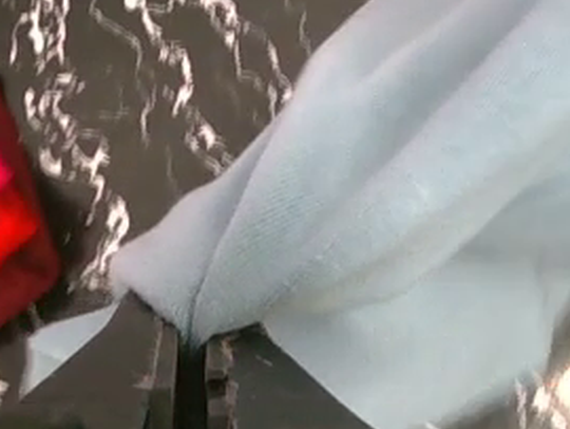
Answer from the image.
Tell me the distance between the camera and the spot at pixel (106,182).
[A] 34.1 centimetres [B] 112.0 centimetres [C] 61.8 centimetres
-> [C]
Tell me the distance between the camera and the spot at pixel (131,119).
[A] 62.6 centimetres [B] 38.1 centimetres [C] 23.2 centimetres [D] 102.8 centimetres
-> [A]
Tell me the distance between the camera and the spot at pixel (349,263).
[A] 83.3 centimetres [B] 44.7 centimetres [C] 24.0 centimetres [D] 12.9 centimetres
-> [D]
